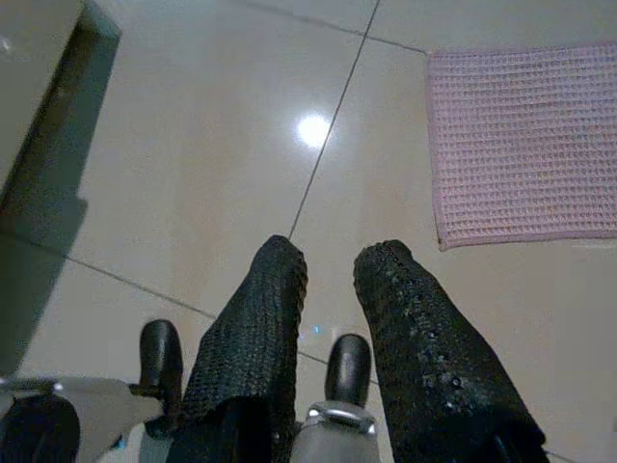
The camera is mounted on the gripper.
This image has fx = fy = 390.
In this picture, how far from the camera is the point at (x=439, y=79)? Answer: 71.6cm.
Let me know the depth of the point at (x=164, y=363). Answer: 65.4cm.
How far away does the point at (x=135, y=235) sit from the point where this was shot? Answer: 72.6cm.
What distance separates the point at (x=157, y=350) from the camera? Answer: 66.2cm.
